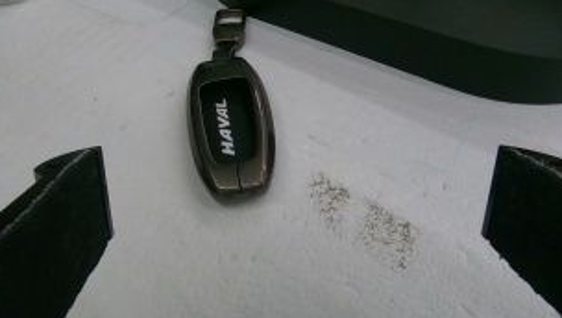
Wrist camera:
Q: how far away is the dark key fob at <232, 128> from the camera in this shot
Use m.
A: 0.191 m
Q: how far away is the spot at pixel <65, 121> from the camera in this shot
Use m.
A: 0.213 m
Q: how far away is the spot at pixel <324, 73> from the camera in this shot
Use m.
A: 0.231 m
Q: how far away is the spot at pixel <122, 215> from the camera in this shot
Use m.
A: 0.176 m
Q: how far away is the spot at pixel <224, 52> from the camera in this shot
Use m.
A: 0.233 m
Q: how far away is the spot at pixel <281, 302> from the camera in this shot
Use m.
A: 0.153 m
